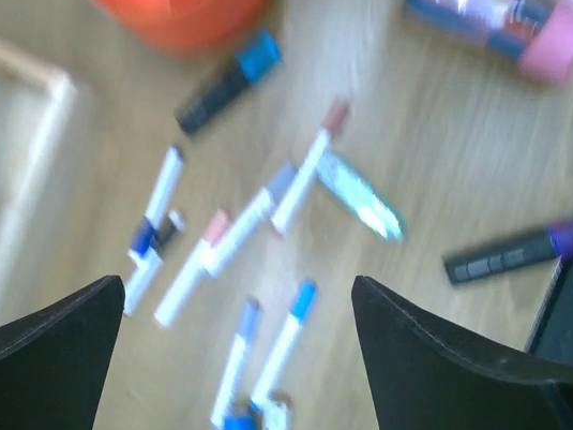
Question: Determine whether the blue cap at (x=259, y=55) is narrower than 2 cm.
Answer: no

Question: Which sits further from the lens, the orange cup at (x=185, y=12) or the blue cap at (x=259, y=55)? Tell me briefly.
Answer: Probably the blue cap.

Question: Between the blue cap at (x=259, y=55) and the orange cup at (x=185, y=12), how far is it? Tell me briefly.
Answer: Best guess: 7.9 cm.

